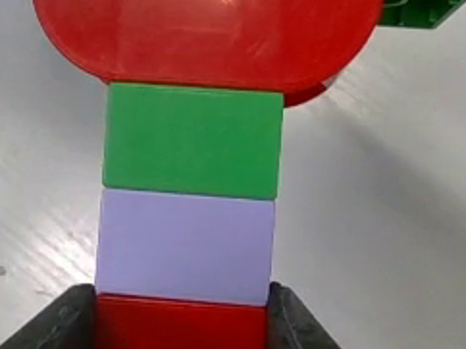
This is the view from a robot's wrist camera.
Prompt: Need depth of the pale purple brick seen at (187, 247) from the camera.
Response: That's 0.136 m.

Prompt: real length of the pale purple brick seen at (187, 247)?
Response: Roughly 0.031 m.

Prompt: Judging by the image, how wide do you think the pale purple brick seen at (187, 247) is?
Response: Approximately 0.019 m.

